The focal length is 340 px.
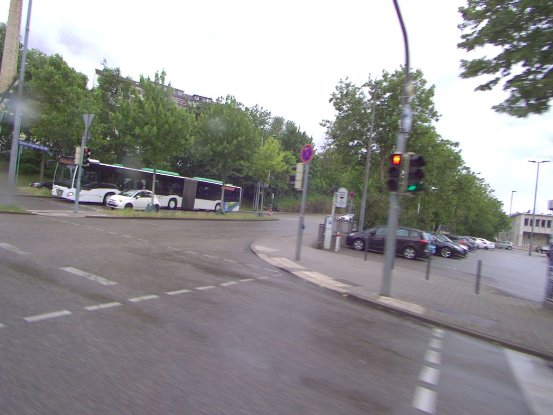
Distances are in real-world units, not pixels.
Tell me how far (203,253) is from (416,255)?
1226 centimetres

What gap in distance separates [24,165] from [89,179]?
21.6m

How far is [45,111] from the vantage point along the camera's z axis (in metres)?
24.3

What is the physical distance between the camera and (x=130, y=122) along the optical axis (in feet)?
63.1

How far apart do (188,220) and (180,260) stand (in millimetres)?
12696

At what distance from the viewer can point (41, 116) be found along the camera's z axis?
2241 centimetres

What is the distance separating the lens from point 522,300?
10.9 metres

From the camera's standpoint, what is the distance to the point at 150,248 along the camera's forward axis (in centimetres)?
1016

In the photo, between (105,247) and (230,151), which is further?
(230,151)

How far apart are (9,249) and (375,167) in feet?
82.1

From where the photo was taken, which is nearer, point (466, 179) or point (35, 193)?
point (35, 193)

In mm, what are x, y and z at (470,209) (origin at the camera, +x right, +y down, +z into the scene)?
(27527, 276, 49103)

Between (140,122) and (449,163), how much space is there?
80.0ft

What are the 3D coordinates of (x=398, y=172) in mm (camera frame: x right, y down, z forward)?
(2655, -733, 7530)

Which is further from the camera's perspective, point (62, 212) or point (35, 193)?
point (35, 193)

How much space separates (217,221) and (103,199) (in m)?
7.95

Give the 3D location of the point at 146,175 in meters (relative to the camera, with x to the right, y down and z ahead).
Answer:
(-10.04, -2.36, 26.05)

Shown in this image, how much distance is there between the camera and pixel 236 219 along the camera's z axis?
25917mm

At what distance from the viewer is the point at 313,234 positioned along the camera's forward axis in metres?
21.9

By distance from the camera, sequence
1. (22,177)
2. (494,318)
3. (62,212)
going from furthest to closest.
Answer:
(22,177)
(62,212)
(494,318)

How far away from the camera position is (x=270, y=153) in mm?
30647

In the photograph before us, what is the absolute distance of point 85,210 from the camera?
19.1 metres

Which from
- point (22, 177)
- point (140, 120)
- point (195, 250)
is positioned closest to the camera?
point (195, 250)
